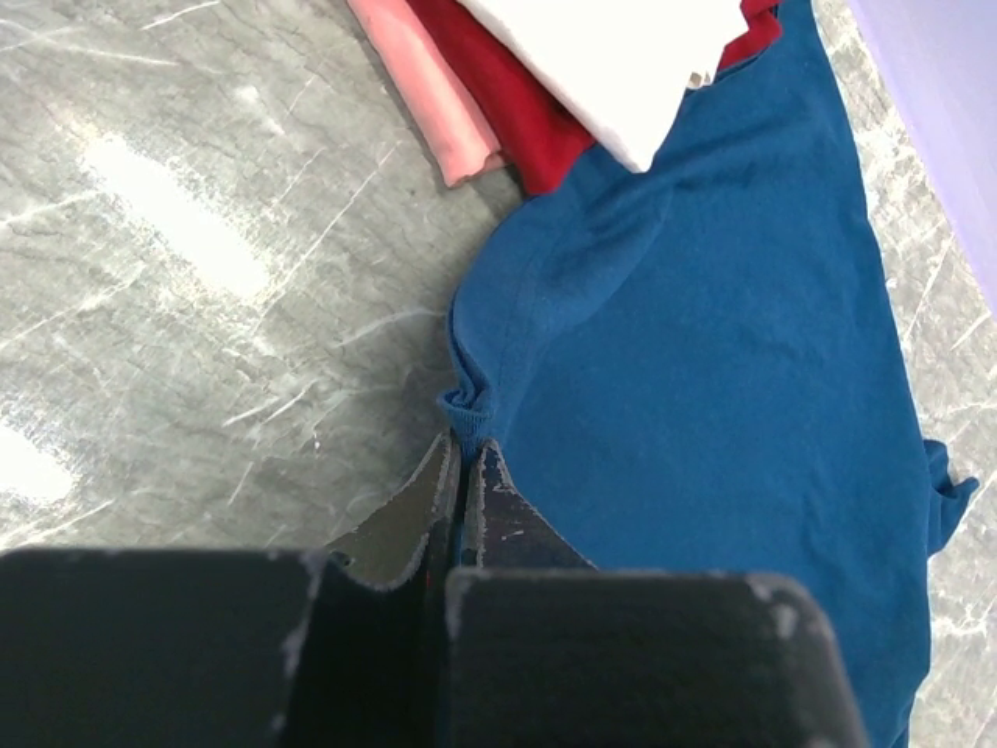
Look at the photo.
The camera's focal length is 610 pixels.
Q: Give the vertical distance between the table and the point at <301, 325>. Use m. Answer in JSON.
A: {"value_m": 0.000}
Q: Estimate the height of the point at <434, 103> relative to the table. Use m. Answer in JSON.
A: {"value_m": 0.023}
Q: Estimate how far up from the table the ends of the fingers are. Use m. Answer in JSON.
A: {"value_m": 0.138}
